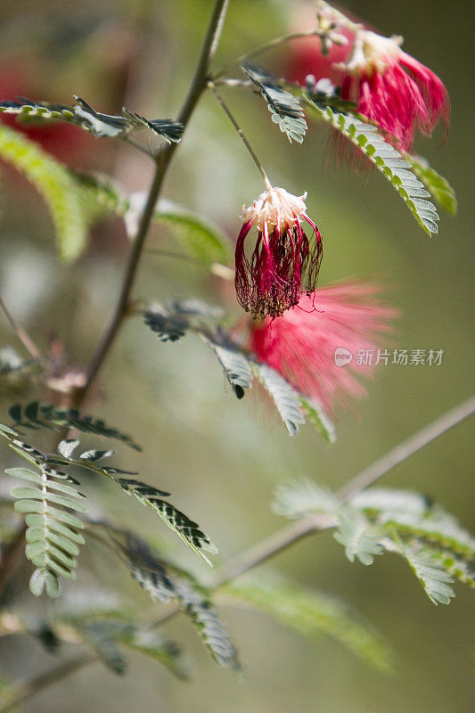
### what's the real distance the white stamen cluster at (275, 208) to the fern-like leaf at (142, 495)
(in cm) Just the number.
6.1

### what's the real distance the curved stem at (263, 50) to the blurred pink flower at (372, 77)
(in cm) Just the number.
2.6

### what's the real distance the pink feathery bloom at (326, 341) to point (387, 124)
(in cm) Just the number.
5.5

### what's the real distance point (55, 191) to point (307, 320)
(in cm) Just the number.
7.5

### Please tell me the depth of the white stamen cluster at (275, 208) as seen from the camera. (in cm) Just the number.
20.3

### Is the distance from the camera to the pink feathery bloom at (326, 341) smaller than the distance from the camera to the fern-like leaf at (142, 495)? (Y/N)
N

